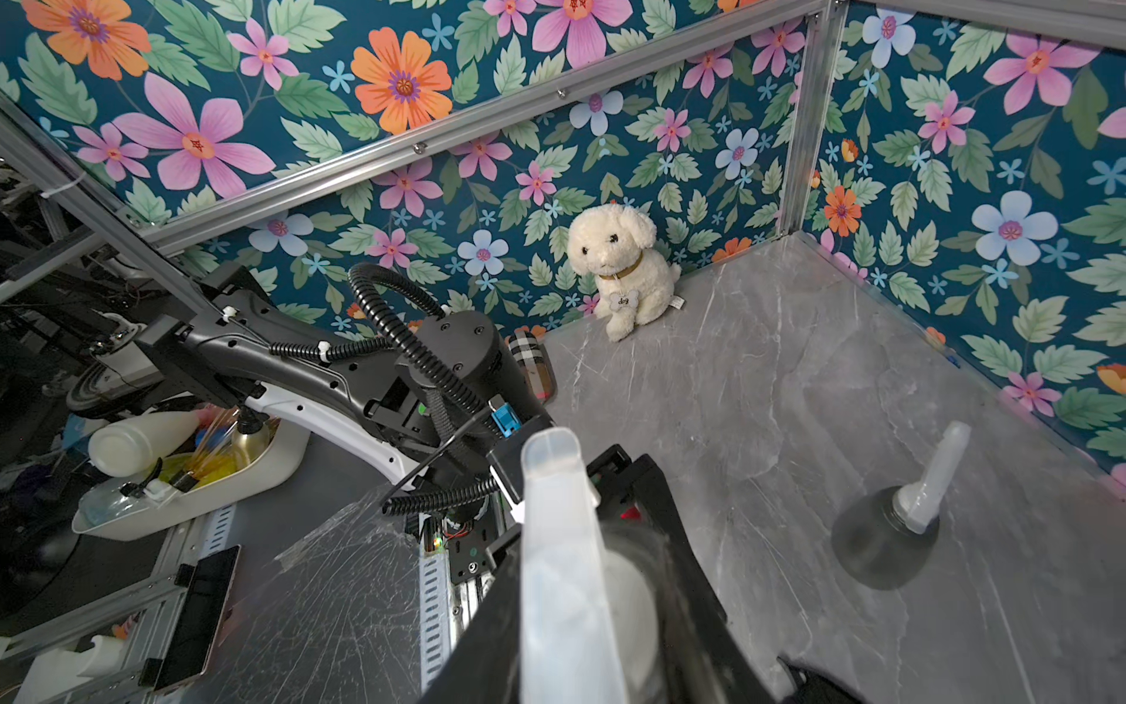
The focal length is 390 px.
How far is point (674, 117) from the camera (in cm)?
64.8
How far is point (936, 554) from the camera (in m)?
0.459
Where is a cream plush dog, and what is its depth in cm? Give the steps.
Pixel: (611, 240)
Edge pixels: (589, 208), (654, 319)
Size in the image = √((654 - 589)² + (319 - 208)²) = 129 px
Actual size ≈ 22.3 cm
Distance = focal length · actual size / size in the image = 390 · 22.3 / 129 = 67.4 cm
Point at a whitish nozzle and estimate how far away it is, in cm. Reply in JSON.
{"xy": [916, 502], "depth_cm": 34.1}
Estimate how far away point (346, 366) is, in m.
0.341
